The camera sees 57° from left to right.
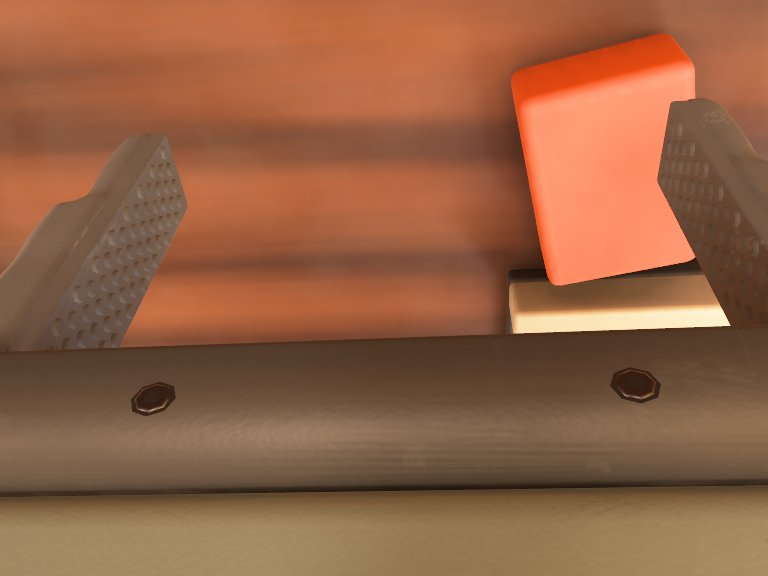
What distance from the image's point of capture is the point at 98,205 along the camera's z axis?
0.441 feet

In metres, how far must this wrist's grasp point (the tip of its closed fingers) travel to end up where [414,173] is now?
0.089

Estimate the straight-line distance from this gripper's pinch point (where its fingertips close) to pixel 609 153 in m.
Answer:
0.080

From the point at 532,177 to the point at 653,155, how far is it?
0.036 m

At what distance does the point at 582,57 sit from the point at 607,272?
0.234 ft

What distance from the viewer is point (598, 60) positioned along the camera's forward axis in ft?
0.688

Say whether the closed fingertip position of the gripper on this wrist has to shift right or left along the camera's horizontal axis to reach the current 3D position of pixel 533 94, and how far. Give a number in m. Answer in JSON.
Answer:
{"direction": "right", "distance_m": 0.037}

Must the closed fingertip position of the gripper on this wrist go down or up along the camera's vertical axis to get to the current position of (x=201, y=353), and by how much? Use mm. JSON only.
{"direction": "down", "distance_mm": 38}

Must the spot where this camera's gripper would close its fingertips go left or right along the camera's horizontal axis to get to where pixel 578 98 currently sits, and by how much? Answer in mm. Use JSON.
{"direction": "right", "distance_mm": 49}

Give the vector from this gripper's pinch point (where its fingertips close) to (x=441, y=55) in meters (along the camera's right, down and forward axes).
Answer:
(0.012, -0.044, 0.062)

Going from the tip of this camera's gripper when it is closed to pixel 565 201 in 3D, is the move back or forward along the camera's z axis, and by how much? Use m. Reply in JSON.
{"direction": "forward", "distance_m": 0.061}

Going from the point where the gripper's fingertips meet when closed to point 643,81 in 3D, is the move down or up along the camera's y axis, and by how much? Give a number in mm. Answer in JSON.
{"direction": "up", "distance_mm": 28}

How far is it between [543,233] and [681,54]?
0.218ft

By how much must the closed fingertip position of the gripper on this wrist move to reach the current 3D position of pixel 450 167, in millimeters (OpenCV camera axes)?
(17, -12, 87)

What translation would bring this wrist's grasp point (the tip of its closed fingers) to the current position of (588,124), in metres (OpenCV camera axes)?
(0.053, -0.018, 0.044)

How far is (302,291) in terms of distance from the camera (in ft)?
0.940

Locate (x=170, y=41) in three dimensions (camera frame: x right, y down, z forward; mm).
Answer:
(-68, -79, 224)

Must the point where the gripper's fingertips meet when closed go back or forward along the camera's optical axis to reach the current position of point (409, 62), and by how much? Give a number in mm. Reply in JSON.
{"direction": "forward", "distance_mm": 63}

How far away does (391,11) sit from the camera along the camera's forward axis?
0.215m

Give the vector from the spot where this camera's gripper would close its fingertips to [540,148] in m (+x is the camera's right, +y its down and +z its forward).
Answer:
(0.040, -0.012, 0.050)
